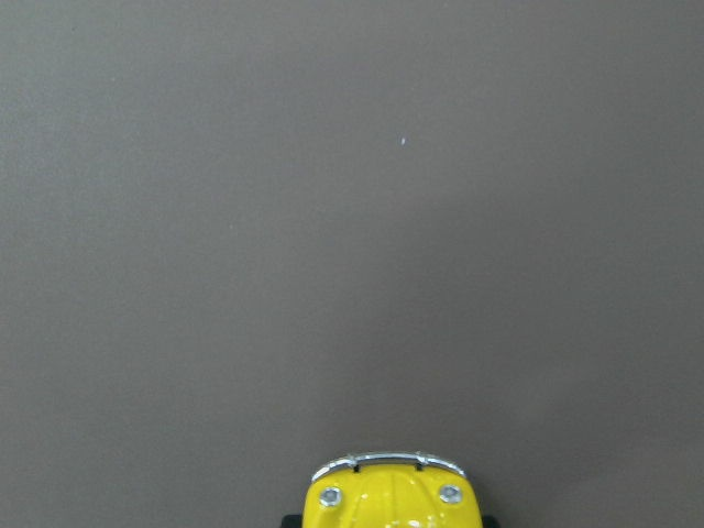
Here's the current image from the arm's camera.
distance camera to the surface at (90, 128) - 7 inches.
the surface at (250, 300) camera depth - 7 inches.
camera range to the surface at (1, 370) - 7 inches.
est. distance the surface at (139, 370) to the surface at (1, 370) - 2 inches.
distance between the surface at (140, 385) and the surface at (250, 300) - 2 inches.
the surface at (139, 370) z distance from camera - 7 inches.
